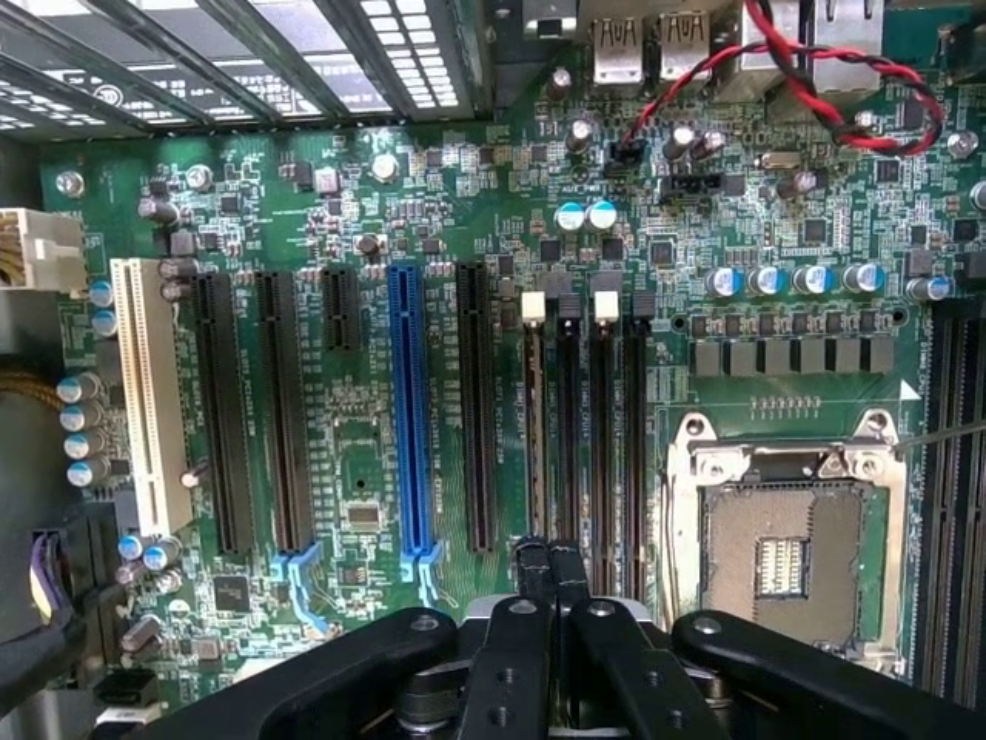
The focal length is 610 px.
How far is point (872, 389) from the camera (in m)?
0.18
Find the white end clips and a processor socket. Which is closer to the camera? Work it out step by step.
White end clips: at (533, 304), depth ≈ 16.9 cm
Processor socket: at (795, 540), depth ≈ 19.1 cm
Compare the depths: 16.9 < 19.1
Answer: white end clips
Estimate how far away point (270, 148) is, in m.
0.18
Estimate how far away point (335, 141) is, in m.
0.18
